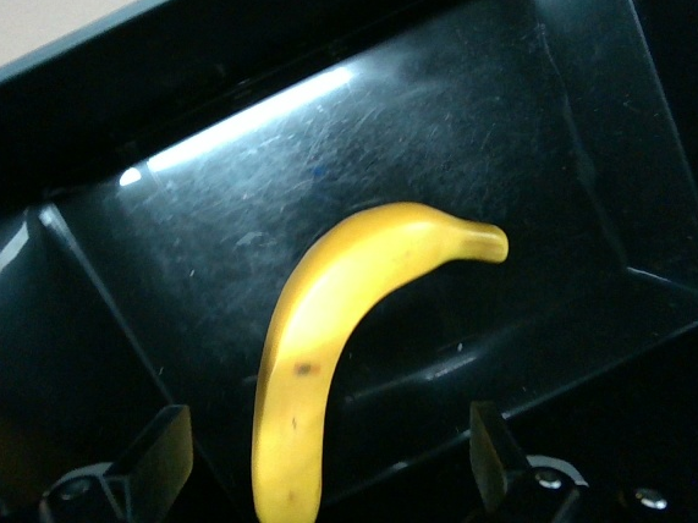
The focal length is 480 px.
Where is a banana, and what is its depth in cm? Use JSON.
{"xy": [390, 245], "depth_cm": 20.8}
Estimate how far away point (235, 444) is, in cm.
25.4
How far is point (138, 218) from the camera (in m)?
0.23
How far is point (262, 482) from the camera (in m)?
0.22
